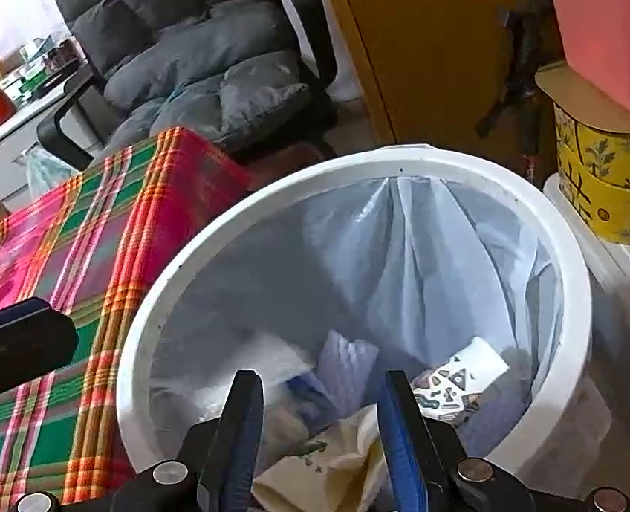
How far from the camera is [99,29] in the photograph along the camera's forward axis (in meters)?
0.774

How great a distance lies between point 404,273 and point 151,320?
17.0cm

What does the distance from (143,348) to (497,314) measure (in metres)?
0.219

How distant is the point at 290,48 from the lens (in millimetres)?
815

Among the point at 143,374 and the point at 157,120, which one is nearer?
the point at 143,374

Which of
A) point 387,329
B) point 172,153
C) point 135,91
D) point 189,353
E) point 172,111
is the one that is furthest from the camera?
point 135,91

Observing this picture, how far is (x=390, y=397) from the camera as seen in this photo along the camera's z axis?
0.106 meters

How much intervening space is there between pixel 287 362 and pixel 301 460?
0.227 feet

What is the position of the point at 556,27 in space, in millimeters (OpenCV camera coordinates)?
(306, -293, 468)

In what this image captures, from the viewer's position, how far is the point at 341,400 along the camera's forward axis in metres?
0.312

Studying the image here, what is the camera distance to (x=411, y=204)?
287 mm

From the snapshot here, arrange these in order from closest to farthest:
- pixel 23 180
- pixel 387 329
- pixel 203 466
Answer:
1. pixel 203 466
2. pixel 387 329
3. pixel 23 180

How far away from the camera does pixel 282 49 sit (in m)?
0.802

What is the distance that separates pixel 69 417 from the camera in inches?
8.99

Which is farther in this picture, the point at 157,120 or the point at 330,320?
the point at 157,120

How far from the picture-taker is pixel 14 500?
19.2cm

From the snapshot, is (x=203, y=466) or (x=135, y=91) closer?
(x=203, y=466)

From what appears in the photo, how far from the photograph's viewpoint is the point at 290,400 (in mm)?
249

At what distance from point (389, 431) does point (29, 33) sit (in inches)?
62.91

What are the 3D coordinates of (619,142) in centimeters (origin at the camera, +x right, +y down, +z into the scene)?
(31.7, -12.1, 38.8)

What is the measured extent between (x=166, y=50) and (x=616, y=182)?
0.815 m

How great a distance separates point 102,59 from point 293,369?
2.868ft

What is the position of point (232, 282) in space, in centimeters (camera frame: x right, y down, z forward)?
(-5.5, 1.8, 30.4)
